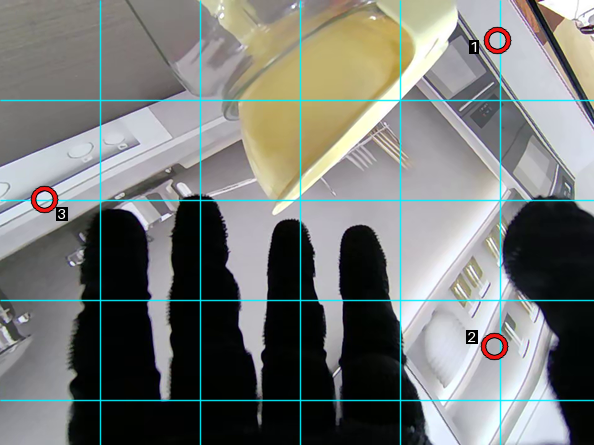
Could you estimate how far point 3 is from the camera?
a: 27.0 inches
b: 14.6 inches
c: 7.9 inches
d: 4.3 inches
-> b: 14.6 inches
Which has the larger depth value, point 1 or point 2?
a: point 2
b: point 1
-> b: point 1
